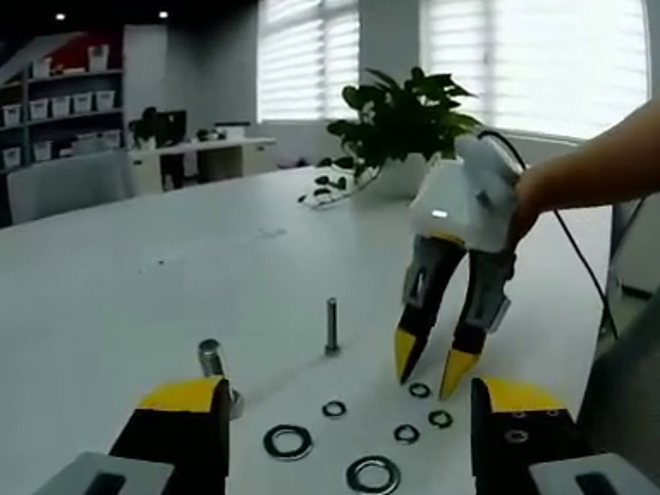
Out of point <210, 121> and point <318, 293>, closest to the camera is point <318, 293>.
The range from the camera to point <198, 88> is four hundred eighty-four centimetres.
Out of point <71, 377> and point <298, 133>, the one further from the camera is point <298, 133>.
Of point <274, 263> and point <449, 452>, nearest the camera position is point <449, 452>.
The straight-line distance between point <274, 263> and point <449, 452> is forty centimetres.
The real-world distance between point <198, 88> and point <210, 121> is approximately sixty-four centimetres.
